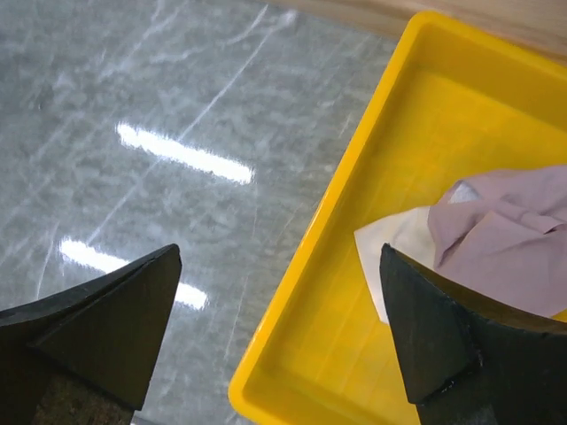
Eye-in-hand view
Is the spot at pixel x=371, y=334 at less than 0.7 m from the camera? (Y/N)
Y
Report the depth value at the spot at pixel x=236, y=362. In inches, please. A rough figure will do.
13 in
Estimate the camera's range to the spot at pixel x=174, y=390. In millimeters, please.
340 mm
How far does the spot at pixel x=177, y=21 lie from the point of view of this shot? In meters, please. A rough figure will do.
0.37 m
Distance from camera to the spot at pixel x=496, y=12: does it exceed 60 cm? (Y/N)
N
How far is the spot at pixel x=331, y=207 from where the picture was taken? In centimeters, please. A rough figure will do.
29 cm
